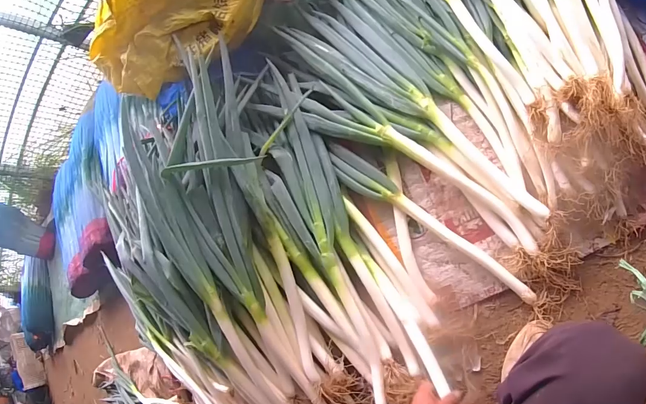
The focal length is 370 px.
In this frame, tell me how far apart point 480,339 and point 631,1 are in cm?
79.7

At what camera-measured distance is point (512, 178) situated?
0.608 metres

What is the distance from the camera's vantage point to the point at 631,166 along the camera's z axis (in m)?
0.485

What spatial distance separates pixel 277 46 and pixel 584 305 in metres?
0.993

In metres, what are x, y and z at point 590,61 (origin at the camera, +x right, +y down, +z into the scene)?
(0.414, -0.259, 0.469)

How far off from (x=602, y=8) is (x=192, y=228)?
2.906 ft

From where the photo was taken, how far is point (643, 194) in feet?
1.573

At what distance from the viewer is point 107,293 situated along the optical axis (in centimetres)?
150.3

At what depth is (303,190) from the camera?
30.59 inches

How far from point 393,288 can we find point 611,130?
1.610 ft

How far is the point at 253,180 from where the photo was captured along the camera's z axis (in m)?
0.773

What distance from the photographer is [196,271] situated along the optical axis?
2.285ft

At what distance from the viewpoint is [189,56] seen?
0.776 m

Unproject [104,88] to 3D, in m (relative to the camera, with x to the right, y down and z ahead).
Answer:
(-0.957, -0.507, 1.337)

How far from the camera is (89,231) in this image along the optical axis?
4.223 feet

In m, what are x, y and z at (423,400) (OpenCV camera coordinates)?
(0.144, 0.303, 0.495)
